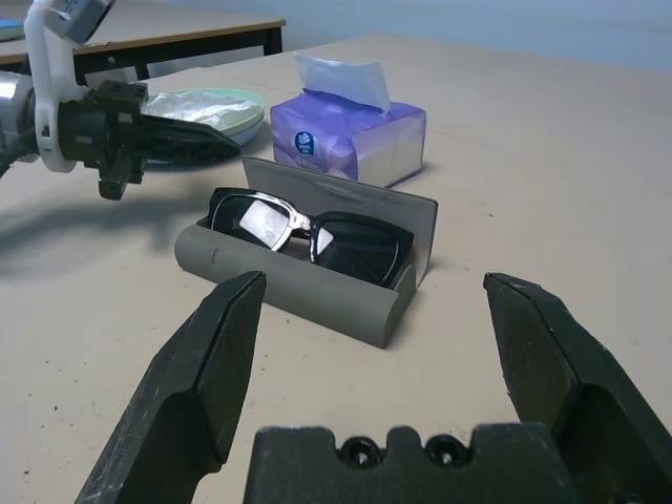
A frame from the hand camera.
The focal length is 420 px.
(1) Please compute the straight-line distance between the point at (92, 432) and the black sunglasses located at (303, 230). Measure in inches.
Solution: About 6.2 inches.
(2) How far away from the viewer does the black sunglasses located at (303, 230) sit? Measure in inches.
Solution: About 10.7 inches.
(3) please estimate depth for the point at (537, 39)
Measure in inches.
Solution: About 47.7 inches.
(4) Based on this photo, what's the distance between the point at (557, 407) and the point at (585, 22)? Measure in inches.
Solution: About 54.3 inches.
